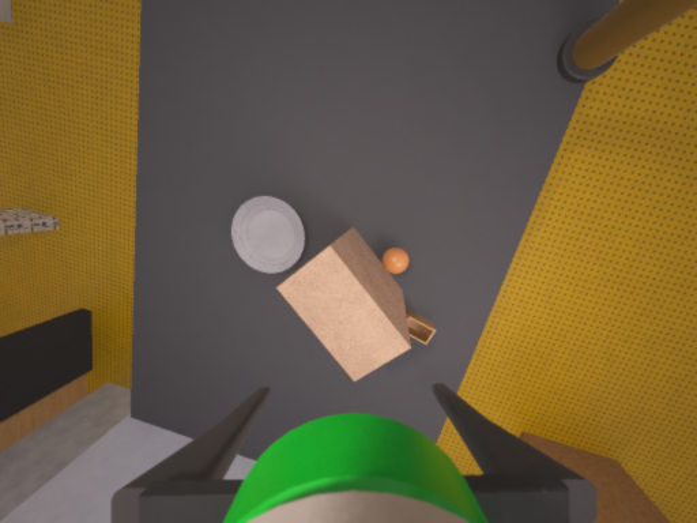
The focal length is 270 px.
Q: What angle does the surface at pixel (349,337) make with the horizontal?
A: 0°
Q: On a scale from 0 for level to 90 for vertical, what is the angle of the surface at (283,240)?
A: 0°
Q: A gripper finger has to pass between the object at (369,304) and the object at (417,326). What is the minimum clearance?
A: 2 inches
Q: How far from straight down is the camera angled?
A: 16°
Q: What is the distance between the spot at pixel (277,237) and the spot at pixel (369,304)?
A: 14 inches
